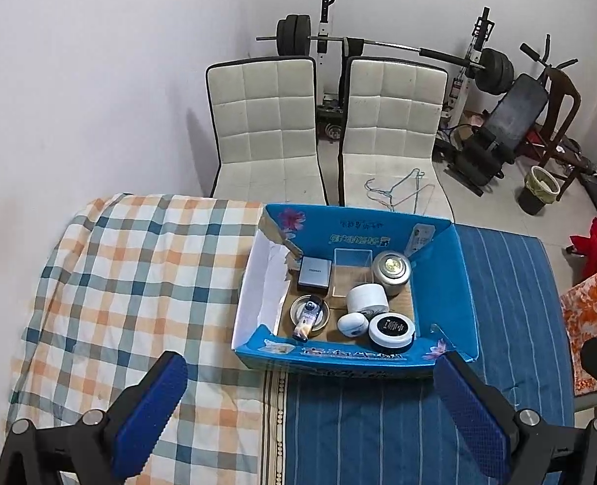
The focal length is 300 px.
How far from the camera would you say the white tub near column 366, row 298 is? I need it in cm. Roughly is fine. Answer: 46cm.
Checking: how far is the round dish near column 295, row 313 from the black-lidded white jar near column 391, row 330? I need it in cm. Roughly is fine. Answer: 16cm.
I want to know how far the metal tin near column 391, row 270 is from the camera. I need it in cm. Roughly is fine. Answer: 49cm.
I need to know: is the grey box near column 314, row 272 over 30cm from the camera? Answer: Yes.
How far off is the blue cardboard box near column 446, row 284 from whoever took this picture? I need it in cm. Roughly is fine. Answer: 45cm.
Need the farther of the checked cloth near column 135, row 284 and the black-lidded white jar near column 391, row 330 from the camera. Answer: The checked cloth.
